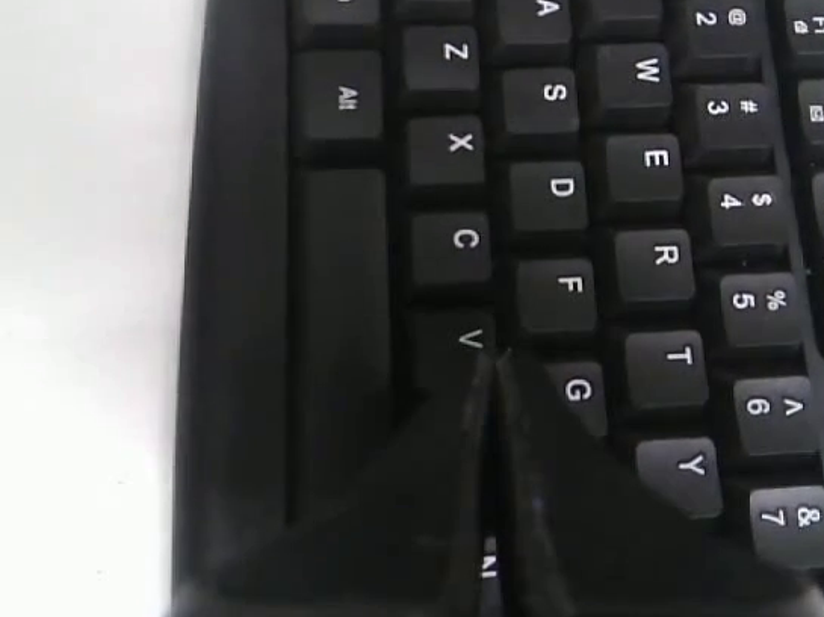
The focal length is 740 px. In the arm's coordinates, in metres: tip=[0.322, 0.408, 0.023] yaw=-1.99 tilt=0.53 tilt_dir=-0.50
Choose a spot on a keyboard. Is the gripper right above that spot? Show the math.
Keyboard: at (596, 136)
Where the gripper would land: (487, 438)
Error right in the image ≈ 0.020 m
Error up in the image ≈ 0.057 m
Image right, in the arm's axes = (cos(yaw), sin(yaw)) = (cos(-1.99), sin(-1.99)) = (-0.407, -0.913)
Image up, in the arm's axes = (-sin(yaw), cos(yaw)) = (0.913, -0.407)
Move = error right × image right + error up × image up = 0.020 × (-0.407, -0.913) + 0.057 × (0.913, -0.407) = (0.044, -0.041) m
Target = tip + move = (0.322, 0.408) + (0.044, -0.041) = (0.366, 0.367) m
Distance to move = √(0.044² + (-0.041)²) = 0.060 m
Lined up (within 0.02 m)? 0.060 ≥ 0.02, so no
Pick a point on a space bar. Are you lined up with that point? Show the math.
Space bar: at (340, 269)
Where the gripper would land: (487, 438)
Error right in the image ≈ -0.026 m
Error up in the image ≈ 0.030 m
Image right, in the arm's axes = (cos(yaw), sin(yaw)) = (cos(-1.99), sin(-1.99)) = (-0.407, -0.913)
Image up, in the arm's axes = (-sin(yaw), cos(yaw)) = (0.913, -0.407)
Move = error right × image right + error up × image up = -0.026 × (-0.407, -0.913) + 0.030 × (0.913, -0.407) = (0.038, 0.012) m
Target = tip + move = (0.322, 0.408) + (0.038, 0.012) = (0.360, 0.420) m
Distance to move = √(0.038² + 0.012²) = 0.040 m
Lined up (within 0.02 m)? 0.040 ≥ 0.02, so no
